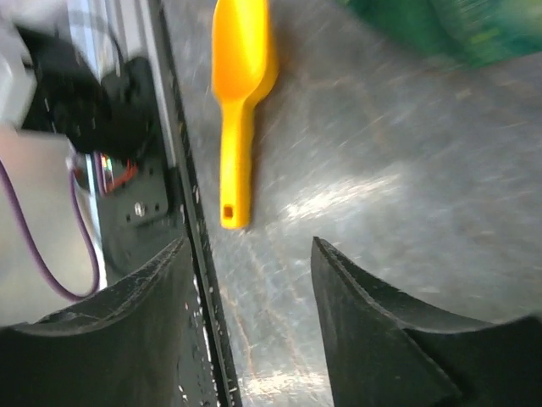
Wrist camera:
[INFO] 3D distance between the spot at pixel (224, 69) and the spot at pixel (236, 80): 0.7 inches
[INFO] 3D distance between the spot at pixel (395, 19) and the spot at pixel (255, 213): 7.6 inches
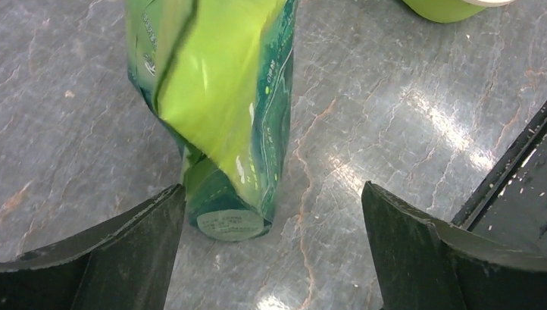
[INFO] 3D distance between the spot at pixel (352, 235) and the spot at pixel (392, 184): 2.8 inches
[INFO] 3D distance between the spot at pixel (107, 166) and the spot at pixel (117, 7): 7.0 inches
